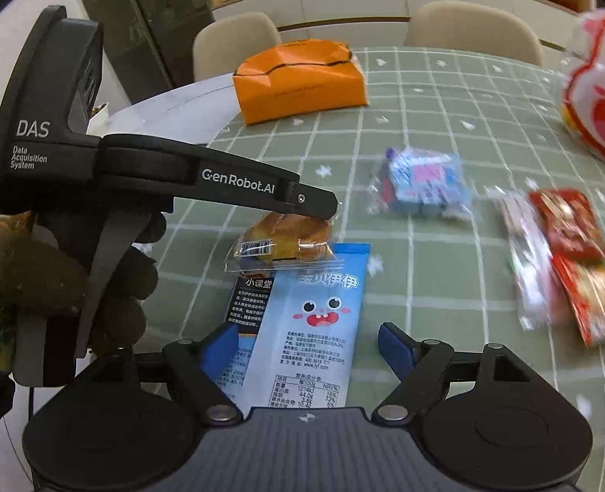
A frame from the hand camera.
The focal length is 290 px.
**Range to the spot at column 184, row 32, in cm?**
108.0

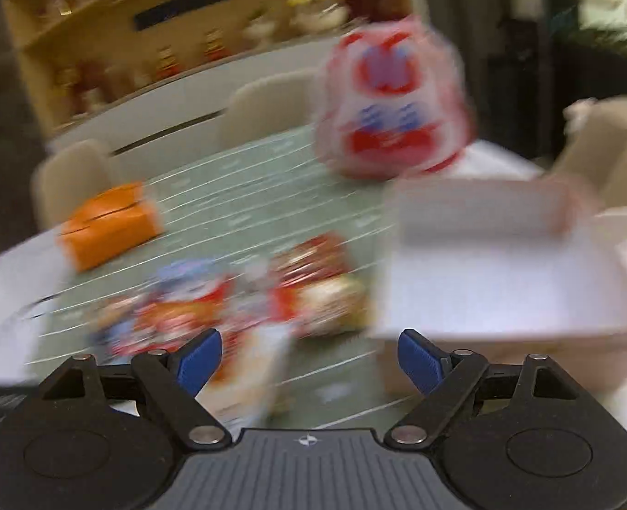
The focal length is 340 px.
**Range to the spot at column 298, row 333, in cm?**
26.6

